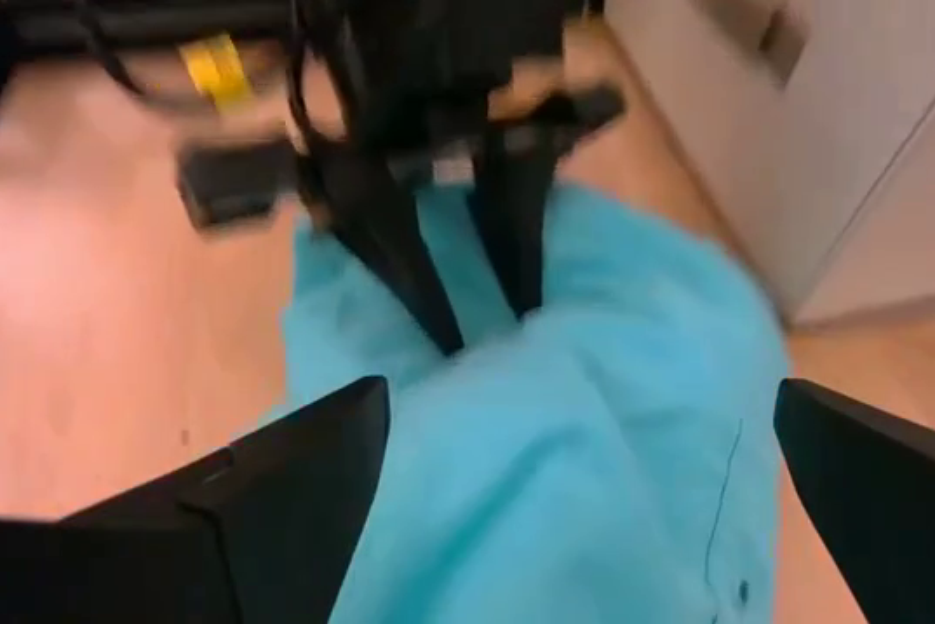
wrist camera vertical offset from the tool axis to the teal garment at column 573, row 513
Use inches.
down by 2.5 inches
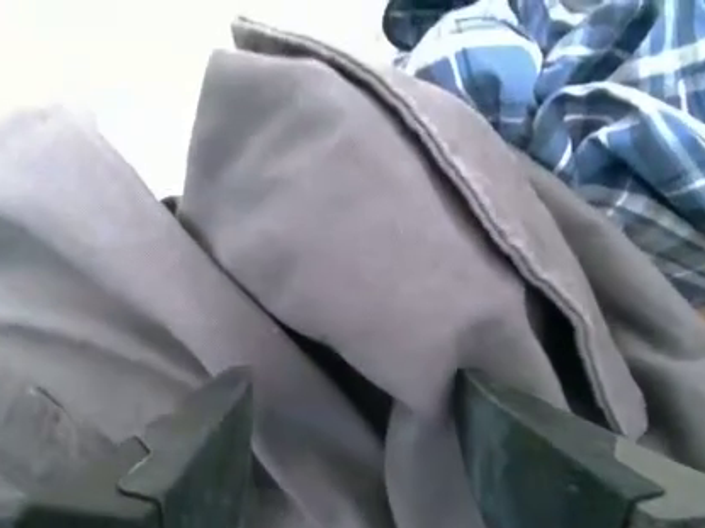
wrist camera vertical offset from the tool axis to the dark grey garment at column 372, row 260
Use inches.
up by 1.1 inches
